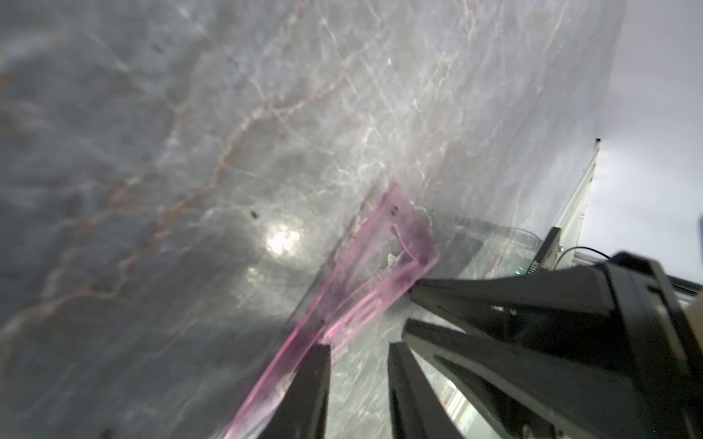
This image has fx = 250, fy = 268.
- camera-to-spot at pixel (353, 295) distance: 10.5 centimetres
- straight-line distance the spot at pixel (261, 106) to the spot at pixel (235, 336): 6.3 centimetres
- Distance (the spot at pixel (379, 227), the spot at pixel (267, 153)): 5.5 centimetres
